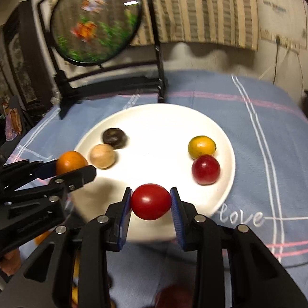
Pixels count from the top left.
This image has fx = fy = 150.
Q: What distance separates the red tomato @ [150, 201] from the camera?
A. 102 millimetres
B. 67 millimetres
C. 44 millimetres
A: A
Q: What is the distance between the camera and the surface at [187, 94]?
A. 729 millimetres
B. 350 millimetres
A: B
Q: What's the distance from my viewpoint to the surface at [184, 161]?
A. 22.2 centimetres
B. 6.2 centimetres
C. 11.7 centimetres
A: A
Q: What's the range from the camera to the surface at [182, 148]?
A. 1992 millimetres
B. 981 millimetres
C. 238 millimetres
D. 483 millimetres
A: C
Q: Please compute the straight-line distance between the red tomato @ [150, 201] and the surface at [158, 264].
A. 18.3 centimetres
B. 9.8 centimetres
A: B
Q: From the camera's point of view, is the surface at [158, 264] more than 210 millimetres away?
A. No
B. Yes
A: A
